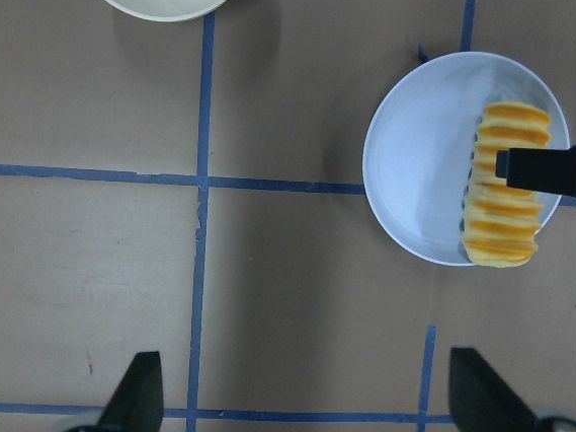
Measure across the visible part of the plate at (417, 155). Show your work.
Physical size ~ 19.5 cm
Edges: (387, 232), (523, 65)
Size in the image = sqrt((523 - 387)**2 + (232 - 65)**2) = 215 px
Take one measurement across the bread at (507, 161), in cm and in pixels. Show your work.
Physical size ~ 14.8 cm
Edges: (496, 266), (514, 102)
Size in the image = sqrt((514 - 496)**2 + (266 - 102)**2) = 165 px
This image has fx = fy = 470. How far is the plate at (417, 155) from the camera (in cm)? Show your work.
Depth = focal length * physical size / size in the image = 470 * 19.5 / 215 = 42.6 cm
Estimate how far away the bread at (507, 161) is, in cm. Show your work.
Depth = focal length * physical size / size in the image = 470 * 14.8 / 165 = 42.2 cm
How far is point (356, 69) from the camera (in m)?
0.447
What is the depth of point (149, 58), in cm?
43.5
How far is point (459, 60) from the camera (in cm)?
42.4
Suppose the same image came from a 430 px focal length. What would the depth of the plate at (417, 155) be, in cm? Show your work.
Depth = focal length * physical size / size in the image = 430 * 19.5 / 215 = 39.0 cm
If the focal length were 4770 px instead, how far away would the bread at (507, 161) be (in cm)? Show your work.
Depth = focal length * physical size / size in the image = 4770 * 14.8 / 165 = 427.9 cm
